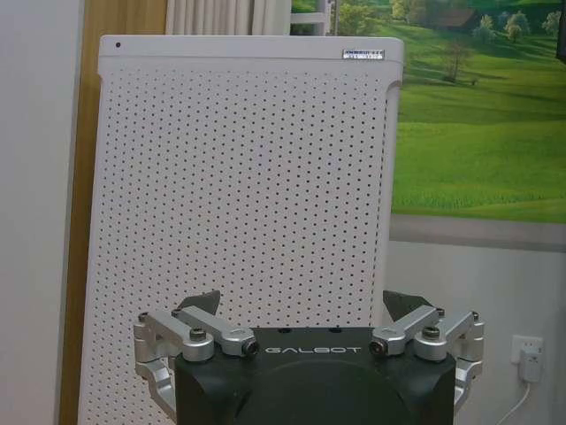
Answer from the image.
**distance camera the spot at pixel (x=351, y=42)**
57.6 cm

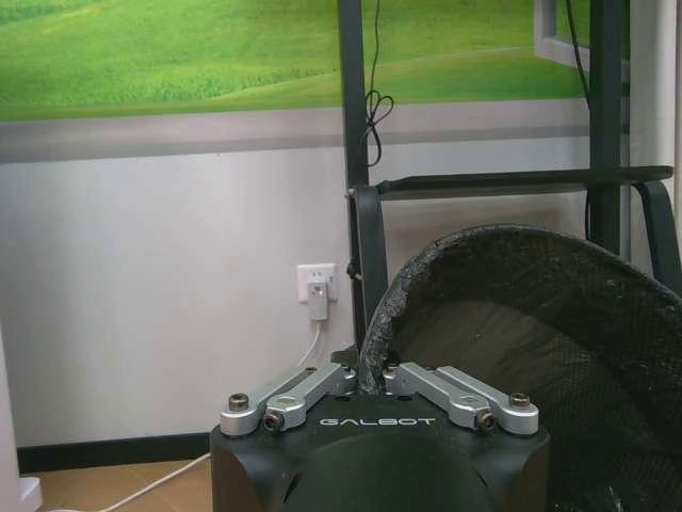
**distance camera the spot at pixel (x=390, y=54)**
90.6 cm

